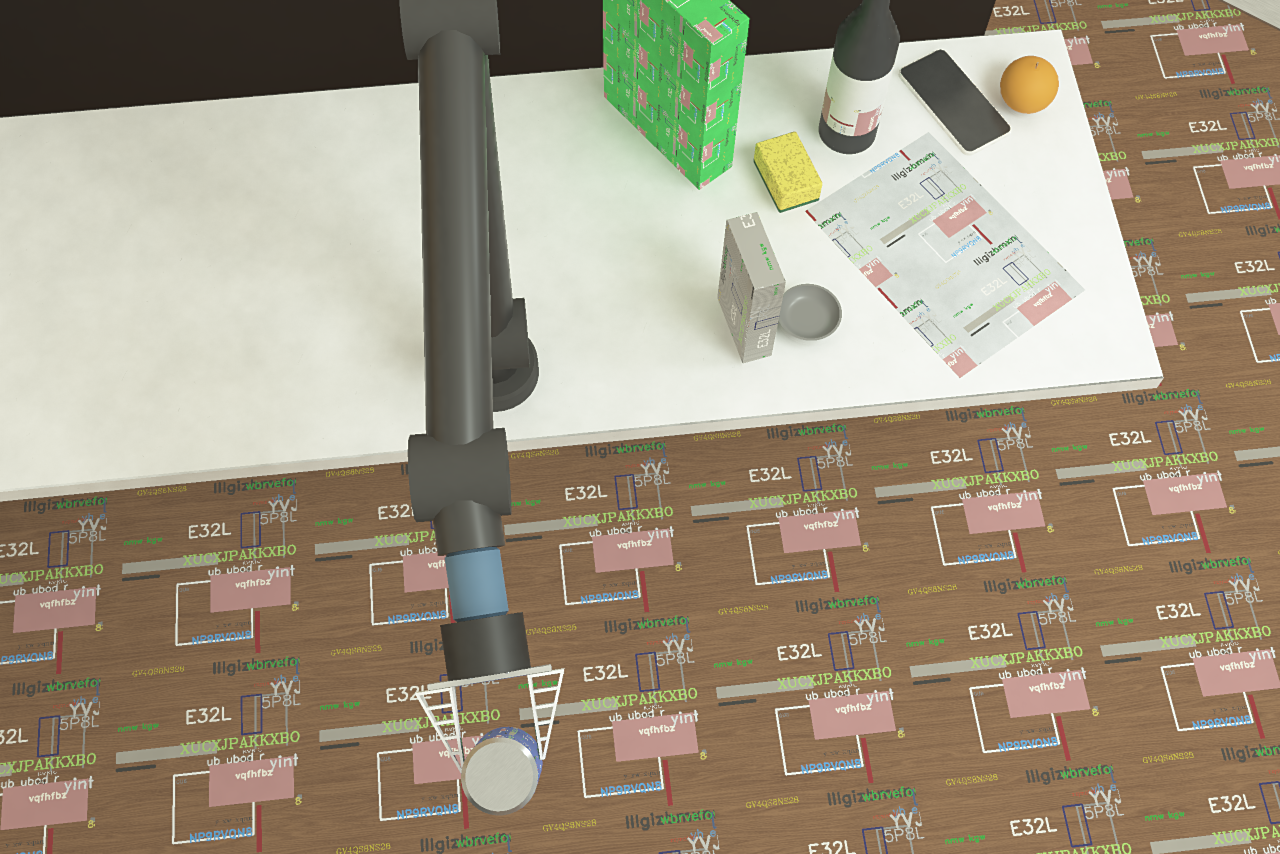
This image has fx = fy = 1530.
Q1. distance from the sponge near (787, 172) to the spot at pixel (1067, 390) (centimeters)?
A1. 44 cm.

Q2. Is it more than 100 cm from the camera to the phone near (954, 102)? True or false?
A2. True.

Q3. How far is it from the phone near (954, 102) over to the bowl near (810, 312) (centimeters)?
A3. 38 cm.

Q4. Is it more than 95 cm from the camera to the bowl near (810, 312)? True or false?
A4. True.

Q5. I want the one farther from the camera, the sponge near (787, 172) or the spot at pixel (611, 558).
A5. The spot at pixel (611, 558).

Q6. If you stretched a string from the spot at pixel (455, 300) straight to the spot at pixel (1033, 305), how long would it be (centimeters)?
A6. 83 cm.

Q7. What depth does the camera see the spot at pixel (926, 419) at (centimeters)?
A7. 252 cm.

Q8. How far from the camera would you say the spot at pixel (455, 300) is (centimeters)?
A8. 138 cm.

